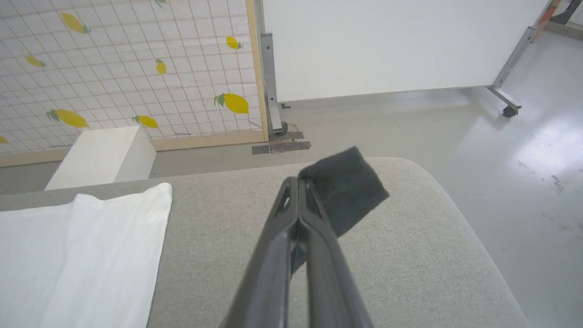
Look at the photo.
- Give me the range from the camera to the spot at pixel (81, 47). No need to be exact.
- The distance from the camera to the spot at pixel (81, 47) is 24 in.
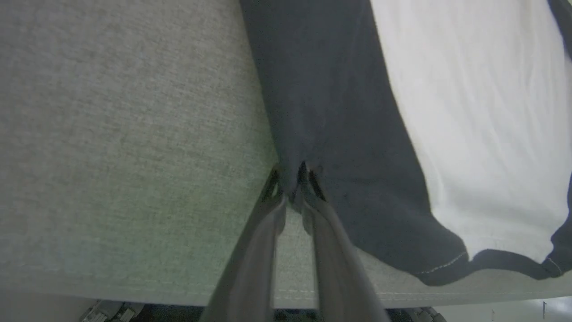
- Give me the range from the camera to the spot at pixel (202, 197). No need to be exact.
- The distance from the camera to the spot at pixel (202, 197) is 4 in.
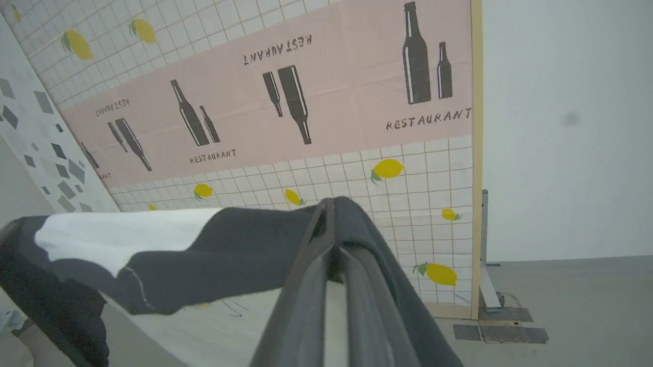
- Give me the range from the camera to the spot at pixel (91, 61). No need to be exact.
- The distance from the camera to the spot at pixel (91, 61) is 28 in.
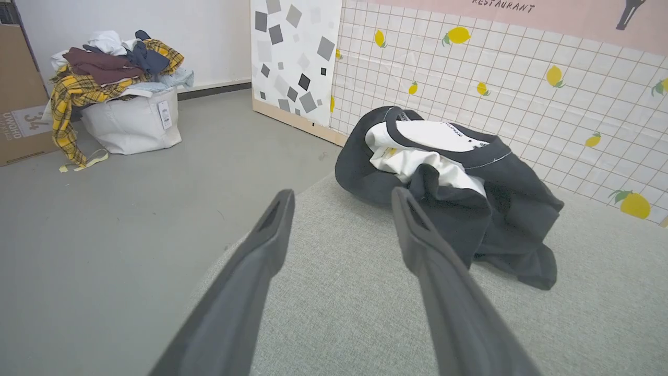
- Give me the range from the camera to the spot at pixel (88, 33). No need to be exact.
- The distance from the camera to the spot at pixel (88, 33) is 45 in.
